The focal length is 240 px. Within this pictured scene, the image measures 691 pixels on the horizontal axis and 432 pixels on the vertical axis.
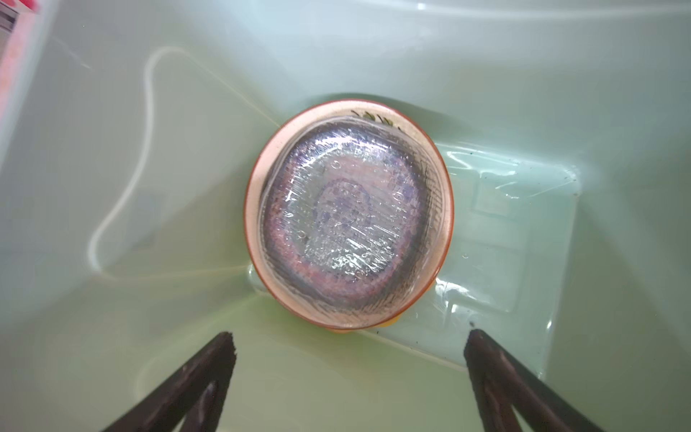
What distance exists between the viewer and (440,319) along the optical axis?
239mm

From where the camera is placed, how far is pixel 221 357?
0.09m

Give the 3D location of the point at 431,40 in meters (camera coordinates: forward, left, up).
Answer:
(0.146, -0.050, 0.094)

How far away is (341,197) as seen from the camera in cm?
22.7

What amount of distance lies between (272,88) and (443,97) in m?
0.15

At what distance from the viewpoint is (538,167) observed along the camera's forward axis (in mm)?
237

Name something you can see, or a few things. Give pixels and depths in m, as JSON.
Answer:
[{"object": "plates", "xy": [350, 217], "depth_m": 0.223}]

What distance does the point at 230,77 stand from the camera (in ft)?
0.64

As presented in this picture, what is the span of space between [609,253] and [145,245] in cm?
34.1

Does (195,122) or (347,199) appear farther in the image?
(347,199)

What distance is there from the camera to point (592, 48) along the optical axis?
12.3 cm

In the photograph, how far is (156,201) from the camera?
0.539 feet

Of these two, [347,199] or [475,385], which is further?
[347,199]

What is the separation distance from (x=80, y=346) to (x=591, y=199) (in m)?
0.38

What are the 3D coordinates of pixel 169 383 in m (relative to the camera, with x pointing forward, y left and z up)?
(0.070, 0.052, -0.048)

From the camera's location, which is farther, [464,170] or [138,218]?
[464,170]

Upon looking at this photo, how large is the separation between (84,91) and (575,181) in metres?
0.36

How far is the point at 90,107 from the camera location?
0.12 meters
